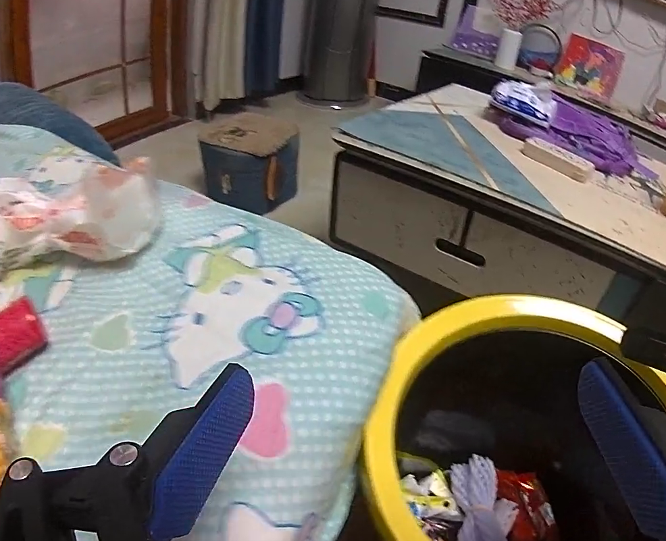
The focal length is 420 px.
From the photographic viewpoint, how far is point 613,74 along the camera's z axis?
151.3 cm

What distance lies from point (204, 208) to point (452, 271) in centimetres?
62.0

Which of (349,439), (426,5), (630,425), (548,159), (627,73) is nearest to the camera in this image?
(630,425)

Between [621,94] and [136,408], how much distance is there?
2.227m

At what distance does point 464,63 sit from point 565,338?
167.2 cm

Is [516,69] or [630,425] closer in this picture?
[630,425]

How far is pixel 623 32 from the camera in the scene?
4.562 ft

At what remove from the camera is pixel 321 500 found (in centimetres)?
16.4

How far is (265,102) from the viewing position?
88.21 inches

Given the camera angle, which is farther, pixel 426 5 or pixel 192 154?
pixel 426 5

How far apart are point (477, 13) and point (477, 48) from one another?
0.228 meters

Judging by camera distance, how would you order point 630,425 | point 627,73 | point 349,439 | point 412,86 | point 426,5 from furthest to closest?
point 412,86 > point 426,5 > point 627,73 > point 349,439 > point 630,425

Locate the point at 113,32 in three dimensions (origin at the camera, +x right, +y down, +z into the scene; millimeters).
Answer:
(-1101, -1080, 1536)

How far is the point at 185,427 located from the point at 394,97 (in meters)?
2.578

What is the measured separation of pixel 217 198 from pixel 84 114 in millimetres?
1016

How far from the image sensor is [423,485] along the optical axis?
41.3cm

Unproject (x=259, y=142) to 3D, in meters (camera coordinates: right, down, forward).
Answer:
(-0.236, -0.385, 1.225)

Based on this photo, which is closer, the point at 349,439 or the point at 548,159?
the point at 349,439

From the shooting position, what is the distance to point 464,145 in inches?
31.97

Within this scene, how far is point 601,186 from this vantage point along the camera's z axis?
0.734 metres

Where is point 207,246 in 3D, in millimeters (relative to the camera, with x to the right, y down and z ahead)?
(-83, -15, 265)

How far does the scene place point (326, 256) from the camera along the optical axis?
0.888ft

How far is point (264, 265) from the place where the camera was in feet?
0.839
